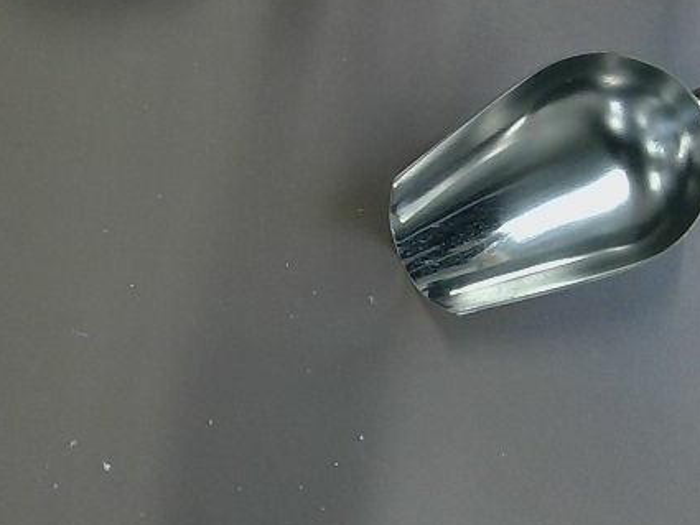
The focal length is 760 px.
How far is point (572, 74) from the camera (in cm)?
34.0
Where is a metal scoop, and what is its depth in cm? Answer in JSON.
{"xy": [583, 171], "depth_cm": 34.1}
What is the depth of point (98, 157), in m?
0.376
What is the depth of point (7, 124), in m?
0.380
